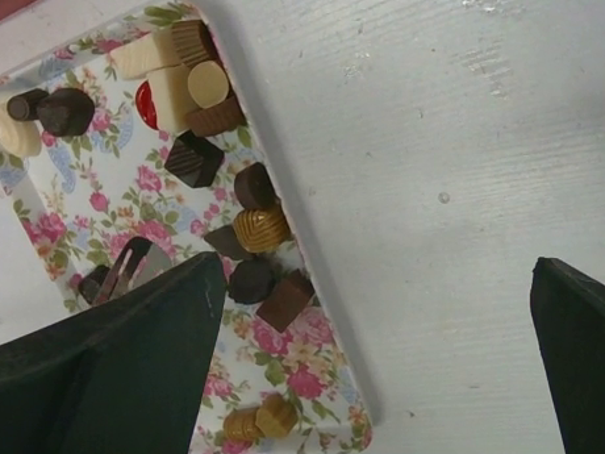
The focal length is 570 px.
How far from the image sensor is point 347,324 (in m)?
0.36

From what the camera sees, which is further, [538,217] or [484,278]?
[484,278]

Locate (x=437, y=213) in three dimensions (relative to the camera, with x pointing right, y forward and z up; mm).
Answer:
(73, 300, 7)

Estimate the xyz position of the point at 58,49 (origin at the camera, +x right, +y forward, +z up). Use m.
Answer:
(-0.142, 0.353, 0.105)

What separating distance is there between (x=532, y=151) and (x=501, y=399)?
0.500 feet

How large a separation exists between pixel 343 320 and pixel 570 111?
0.18m

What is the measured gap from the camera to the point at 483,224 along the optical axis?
29.1cm

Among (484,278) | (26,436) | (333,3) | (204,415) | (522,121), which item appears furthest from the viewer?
(204,415)

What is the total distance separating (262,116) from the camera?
0.33m

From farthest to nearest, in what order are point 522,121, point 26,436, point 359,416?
point 359,416 > point 522,121 > point 26,436

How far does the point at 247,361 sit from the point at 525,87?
259 millimetres

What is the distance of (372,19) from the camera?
0.28m

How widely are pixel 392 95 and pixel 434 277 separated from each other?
0.341ft

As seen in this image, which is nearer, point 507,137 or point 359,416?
point 507,137

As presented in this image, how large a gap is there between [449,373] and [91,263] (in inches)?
10.46

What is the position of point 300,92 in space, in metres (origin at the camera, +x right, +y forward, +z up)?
(0.000, 0.310, 0.073)

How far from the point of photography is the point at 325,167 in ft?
1.05

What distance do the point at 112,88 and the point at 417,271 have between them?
0.22 meters

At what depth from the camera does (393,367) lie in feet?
1.16

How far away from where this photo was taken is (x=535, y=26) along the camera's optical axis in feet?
0.79

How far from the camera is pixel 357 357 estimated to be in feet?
1.20

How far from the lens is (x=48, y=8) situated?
368mm

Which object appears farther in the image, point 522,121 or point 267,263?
point 267,263
